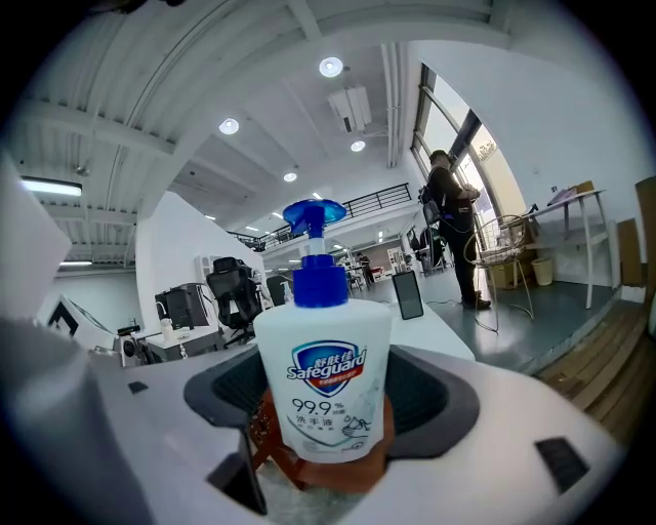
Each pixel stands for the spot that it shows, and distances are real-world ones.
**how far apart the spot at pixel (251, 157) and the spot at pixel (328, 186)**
roughly 3.42 m

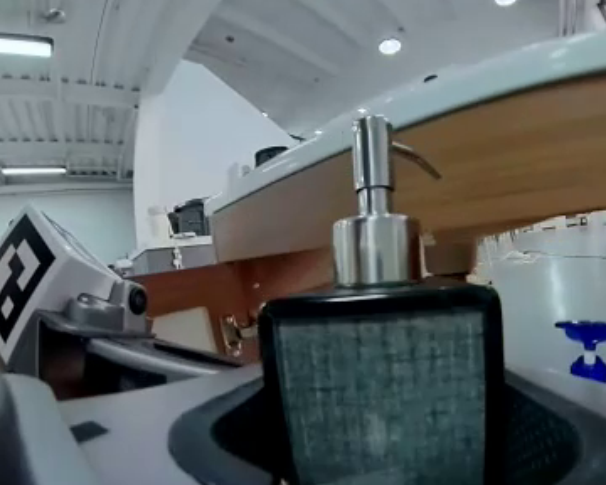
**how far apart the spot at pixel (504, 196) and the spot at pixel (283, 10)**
roughly 7.11 m

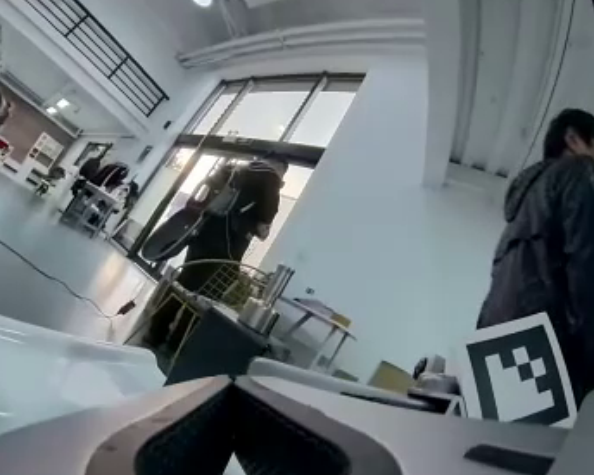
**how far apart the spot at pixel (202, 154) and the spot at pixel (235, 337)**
roughly 4.60 m

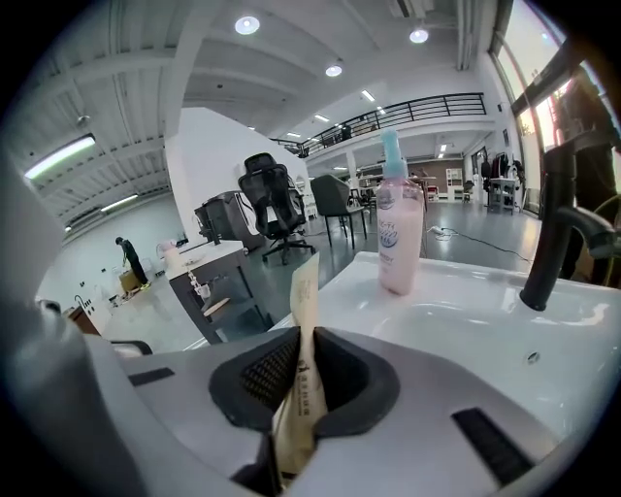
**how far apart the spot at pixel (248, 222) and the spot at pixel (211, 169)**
roughly 1.60 m

